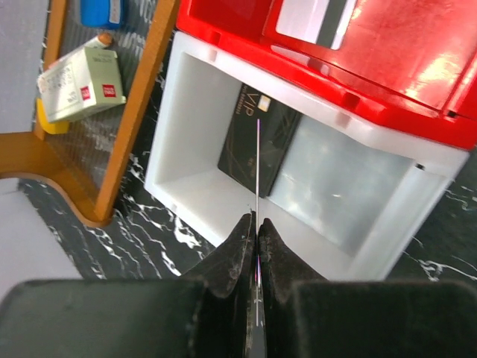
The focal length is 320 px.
* **lens-to-dark card at pixel column 256, row 106 distance:** 26.6 cm
* **the dark card at pixel column 256, row 106 L-R distance from jaws:** left: 0.3 cm
